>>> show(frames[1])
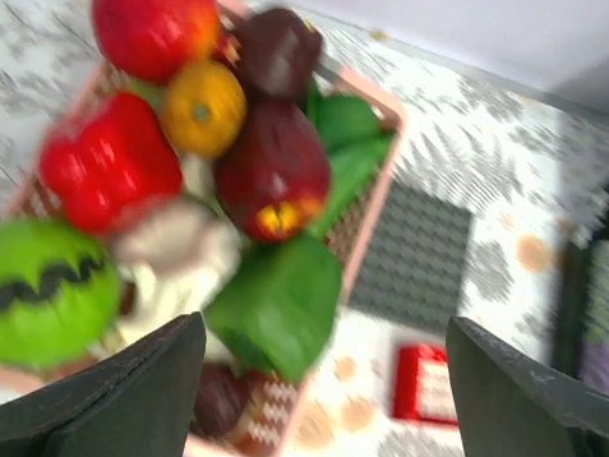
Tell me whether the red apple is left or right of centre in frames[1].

left

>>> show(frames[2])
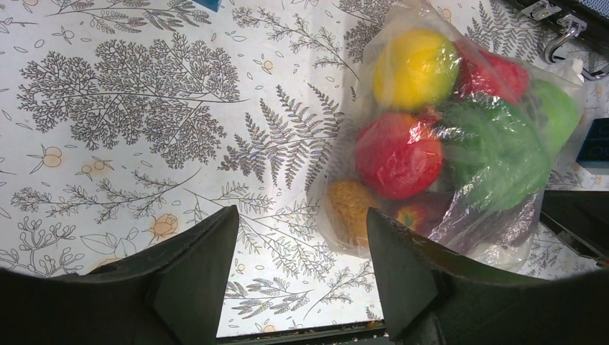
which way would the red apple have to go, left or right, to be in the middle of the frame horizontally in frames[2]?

left

